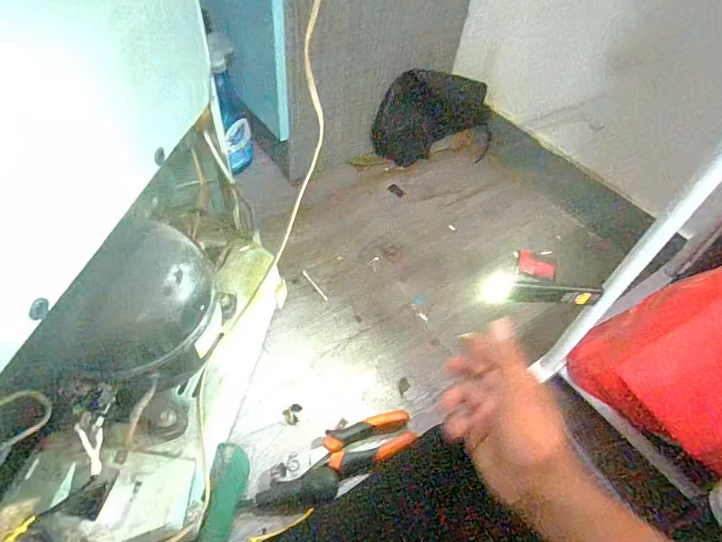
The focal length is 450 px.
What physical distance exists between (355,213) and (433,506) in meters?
0.541

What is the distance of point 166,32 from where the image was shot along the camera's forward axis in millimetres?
457

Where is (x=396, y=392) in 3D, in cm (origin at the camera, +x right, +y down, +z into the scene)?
(5.0, 17.2, 63.2)

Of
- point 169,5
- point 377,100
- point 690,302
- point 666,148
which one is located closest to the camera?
point 169,5

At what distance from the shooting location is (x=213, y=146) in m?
0.552

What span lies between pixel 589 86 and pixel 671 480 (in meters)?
0.641

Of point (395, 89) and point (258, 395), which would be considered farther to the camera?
point (395, 89)

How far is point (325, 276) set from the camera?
755 millimetres

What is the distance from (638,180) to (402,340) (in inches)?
19.83

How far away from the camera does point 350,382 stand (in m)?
0.642

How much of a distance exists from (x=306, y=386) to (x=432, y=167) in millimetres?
552

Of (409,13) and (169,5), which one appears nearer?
(169,5)

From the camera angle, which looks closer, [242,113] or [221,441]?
[221,441]

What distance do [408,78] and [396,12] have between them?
12.2 centimetres

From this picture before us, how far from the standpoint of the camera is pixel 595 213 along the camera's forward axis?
81.1 centimetres

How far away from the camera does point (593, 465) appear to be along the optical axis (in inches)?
22.86

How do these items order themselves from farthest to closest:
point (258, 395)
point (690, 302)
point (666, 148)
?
point (666, 148), point (258, 395), point (690, 302)

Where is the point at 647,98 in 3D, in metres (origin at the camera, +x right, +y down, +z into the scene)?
(0.456, -0.274, 0.713)

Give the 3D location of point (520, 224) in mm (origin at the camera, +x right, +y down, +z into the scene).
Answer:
(306, -89, 859)

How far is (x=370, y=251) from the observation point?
31.44 inches

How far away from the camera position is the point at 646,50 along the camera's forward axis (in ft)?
2.266

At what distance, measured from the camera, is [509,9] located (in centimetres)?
84.4

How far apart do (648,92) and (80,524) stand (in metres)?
0.939
